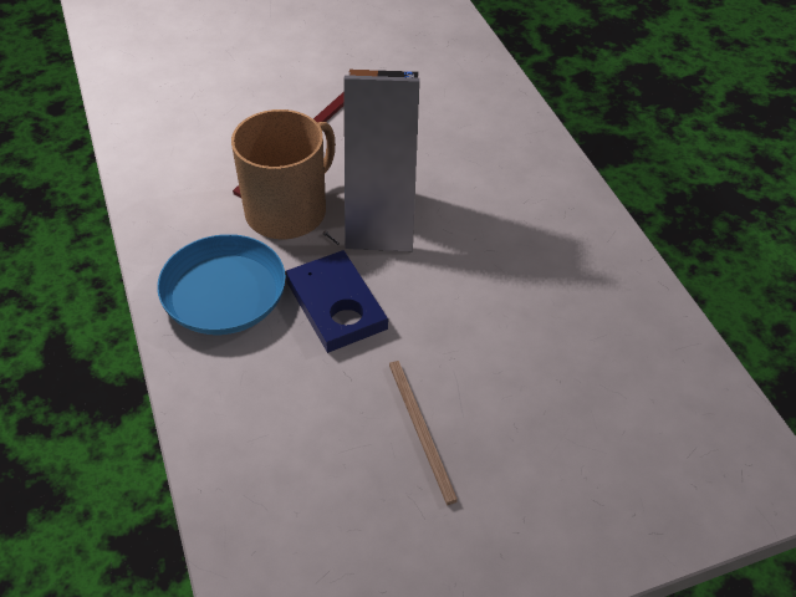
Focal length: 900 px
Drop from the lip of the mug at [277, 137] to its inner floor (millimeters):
96
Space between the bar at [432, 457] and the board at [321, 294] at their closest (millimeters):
41
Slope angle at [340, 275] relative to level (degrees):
0
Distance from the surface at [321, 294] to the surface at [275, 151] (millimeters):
189
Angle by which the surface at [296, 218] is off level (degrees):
89
